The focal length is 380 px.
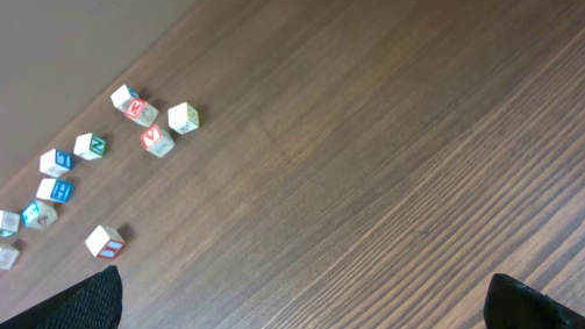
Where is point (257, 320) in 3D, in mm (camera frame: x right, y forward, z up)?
(-37, 411, -167)

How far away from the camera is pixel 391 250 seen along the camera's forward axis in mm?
384

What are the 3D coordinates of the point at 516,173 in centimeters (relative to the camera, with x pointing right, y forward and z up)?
(22.2, 36.5, -0.9)

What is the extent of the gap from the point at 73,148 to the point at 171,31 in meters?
0.260

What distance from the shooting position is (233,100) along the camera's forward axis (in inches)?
21.54

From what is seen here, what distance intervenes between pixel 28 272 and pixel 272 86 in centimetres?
45.6

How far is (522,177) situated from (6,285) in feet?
2.339

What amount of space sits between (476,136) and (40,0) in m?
0.604

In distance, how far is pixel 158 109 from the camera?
0.601m

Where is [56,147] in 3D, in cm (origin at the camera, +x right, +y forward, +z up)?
(-41.1, 66.6, 3.1)

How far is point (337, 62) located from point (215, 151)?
0.206m

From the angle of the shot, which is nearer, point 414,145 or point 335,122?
point 414,145

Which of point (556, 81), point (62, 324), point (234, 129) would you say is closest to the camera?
point (62, 324)

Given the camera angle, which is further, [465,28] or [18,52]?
[18,52]

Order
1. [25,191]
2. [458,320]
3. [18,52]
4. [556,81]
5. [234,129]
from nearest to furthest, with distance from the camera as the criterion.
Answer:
[458,320]
[556,81]
[234,129]
[18,52]
[25,191]

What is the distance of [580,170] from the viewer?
1.132 ft

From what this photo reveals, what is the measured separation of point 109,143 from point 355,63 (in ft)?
1.340

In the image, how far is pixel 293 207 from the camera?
0.445m

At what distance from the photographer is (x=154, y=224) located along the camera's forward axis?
1.692 ft

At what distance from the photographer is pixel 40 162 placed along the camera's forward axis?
26.36 inches

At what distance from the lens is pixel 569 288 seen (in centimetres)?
31.7

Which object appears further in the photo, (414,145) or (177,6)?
(177,6)

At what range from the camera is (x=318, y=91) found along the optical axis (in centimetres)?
49.5
